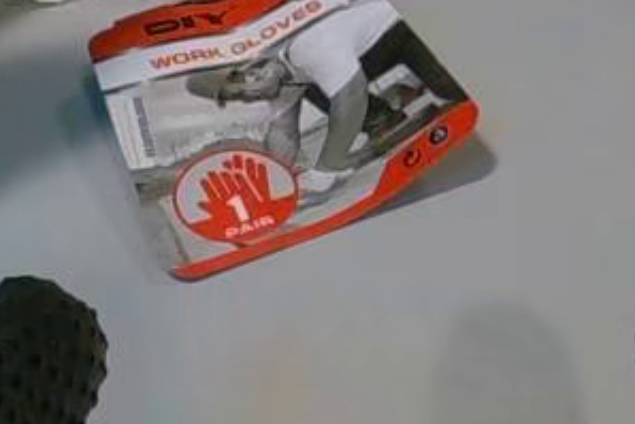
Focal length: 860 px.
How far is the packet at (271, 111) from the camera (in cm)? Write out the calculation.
Real size ≈ 7.1 cm
Edge pixels: (126, 160), (433, 57)
Size in pixels = sqrt((433 - 126)^2 + (160 - 57)^2) = 324 px
Depth = focal length * real size / size in pixels = 860 * 7.1 / 324 = 18.8 cm
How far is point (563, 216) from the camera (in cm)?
16.7
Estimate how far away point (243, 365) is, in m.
0.155
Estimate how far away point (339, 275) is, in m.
0.166
